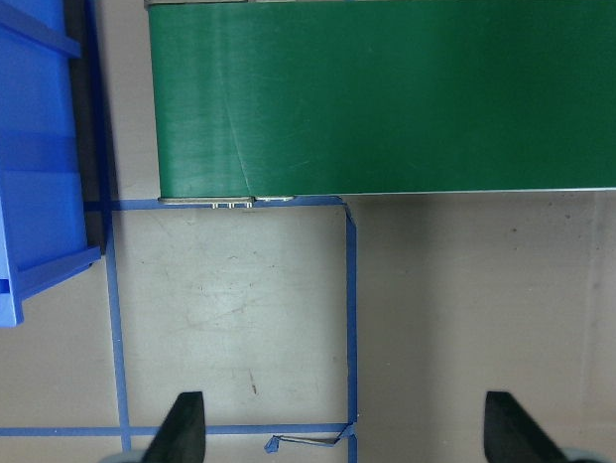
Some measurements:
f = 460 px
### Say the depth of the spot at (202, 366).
approximately 47.6 centimetres

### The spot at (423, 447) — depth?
approximately 48.6 centimetres

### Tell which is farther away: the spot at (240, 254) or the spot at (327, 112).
the spot at (240, 254)

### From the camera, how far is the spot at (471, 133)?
approximately 37.3 centimetres

